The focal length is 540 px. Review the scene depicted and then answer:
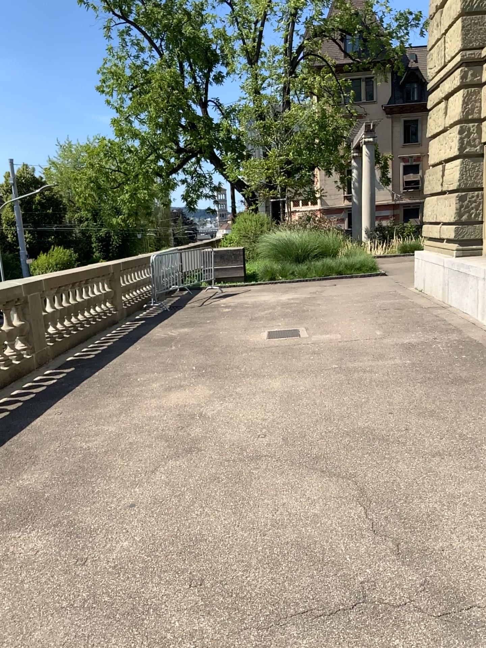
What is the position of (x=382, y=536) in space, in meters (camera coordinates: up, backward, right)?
(-1.05, -2.58, 0.67)

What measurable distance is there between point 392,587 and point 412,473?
101cm

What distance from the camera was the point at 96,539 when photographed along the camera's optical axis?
9.19ft

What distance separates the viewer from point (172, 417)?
14.6ft

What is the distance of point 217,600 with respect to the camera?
88.3 inches

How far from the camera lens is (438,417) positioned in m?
3.91

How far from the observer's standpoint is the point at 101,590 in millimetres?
2395

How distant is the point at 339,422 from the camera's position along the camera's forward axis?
13.2 ft

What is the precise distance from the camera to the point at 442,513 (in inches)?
107

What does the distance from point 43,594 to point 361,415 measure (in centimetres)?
254

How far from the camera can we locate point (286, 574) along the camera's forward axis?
2369mm

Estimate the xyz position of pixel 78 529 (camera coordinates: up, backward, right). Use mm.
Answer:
(-1142, -2910, -880)

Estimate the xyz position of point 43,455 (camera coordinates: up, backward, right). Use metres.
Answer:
(-1.01, -3.92, -1.44)

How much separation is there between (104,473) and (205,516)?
37.1 inches

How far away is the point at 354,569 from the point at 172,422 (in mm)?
2255

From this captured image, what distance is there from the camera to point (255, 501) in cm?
302
